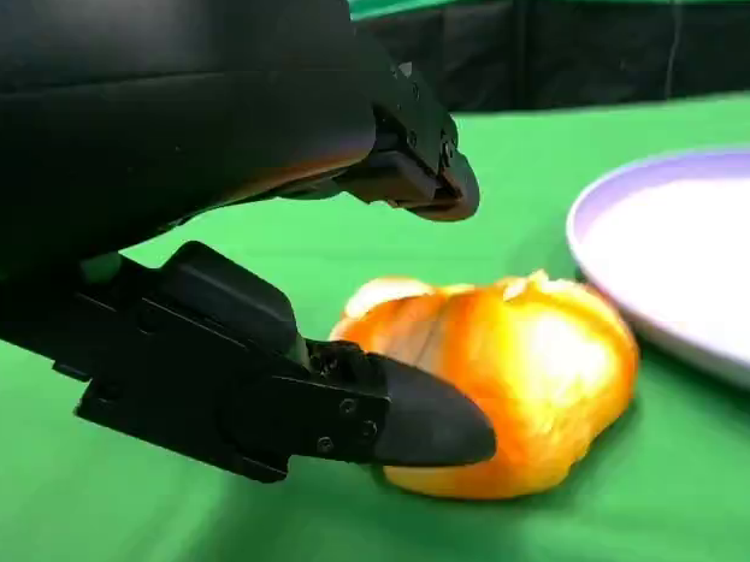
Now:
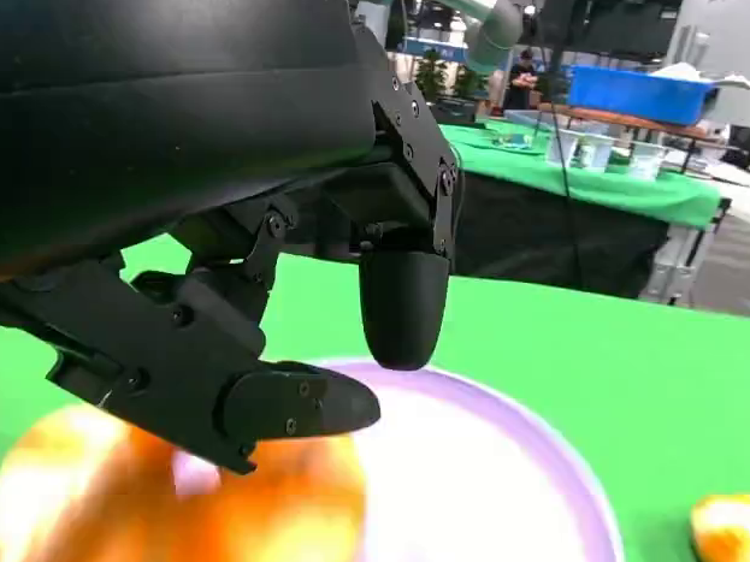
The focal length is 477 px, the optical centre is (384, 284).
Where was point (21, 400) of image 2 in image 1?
[389, 232]
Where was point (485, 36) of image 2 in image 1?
out of view
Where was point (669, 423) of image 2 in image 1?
out of view
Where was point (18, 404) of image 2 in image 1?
[389, 235]
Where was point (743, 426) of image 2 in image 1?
out of view
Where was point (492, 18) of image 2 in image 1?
out of view
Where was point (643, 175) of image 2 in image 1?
out of view
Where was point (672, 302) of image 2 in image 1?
out of view
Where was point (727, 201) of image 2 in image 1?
out of view
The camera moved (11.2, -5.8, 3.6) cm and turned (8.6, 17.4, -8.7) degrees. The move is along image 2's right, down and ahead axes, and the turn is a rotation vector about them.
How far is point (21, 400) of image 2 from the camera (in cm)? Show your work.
Same point in image 1: (389, 232)
Lens distortion: small
Corrected for the turn = (389, 232) rotated by (-8.6, -17.4, 8.7) degrees = (243, 293)
Parallax in x = 243 − 21 = 222 px
Pixels from centre = 243 − 384 = -141 px
Depth = (focal length × move right − pixels from centre × move ahead) / parallax = (477 × 11.2 − (-141) × 3.6) / 222 = (5342.4 − (-507.6)) / 222 = 5850 / 222 = 26.4 cm
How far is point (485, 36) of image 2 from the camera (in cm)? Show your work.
Same point in image 1: out of view, so can't triangulate
Depth by eye ≈ 133.1 cm
